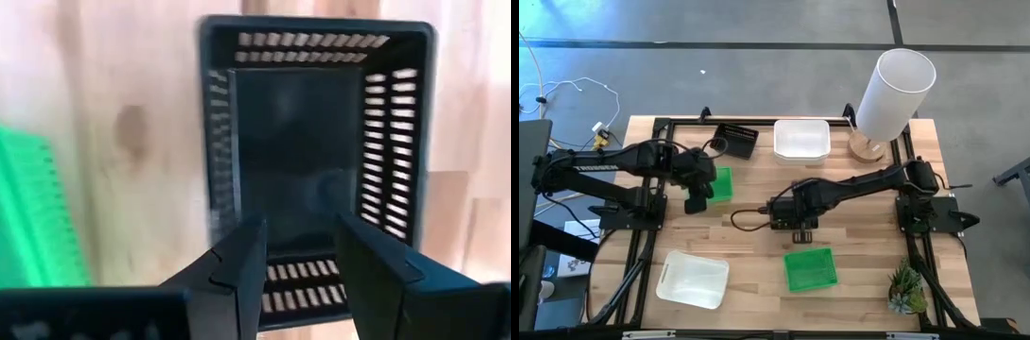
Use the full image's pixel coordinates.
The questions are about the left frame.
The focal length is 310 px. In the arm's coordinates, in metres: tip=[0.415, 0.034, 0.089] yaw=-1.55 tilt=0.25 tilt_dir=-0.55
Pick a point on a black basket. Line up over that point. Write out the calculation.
Black basket: pixel (311, 161)
Spot straight below the gripper: (270, 178)
Offset right in the image ≈ 0.028 m
Offset up in the image ≈ 0.010 m
Image right, in the arm's axes = (cos(yaw), sin(yaw)) = (cos(-1.55), sin(-1.55)) = (0.021, -1.000)
Image up, in the arm's axes = (-sin(yaw), cos(yaw)) = (1.000, 0.021)
Move = offset right · image right + offset up · image up = 0.028 · (0.021, -1.000) + 0.010 · (1.000, 0.021) = (0.011, -0.028) m
Target = tip + move = (0.415, 0.034) + (0.011, -0.028) = (0.426, 0.006) m
Distance to move = √(0.011² + (-0.028)²) = 0.030 m
Already lined up (within 0.02 m)? 0.030 ≥ 0.02, so no
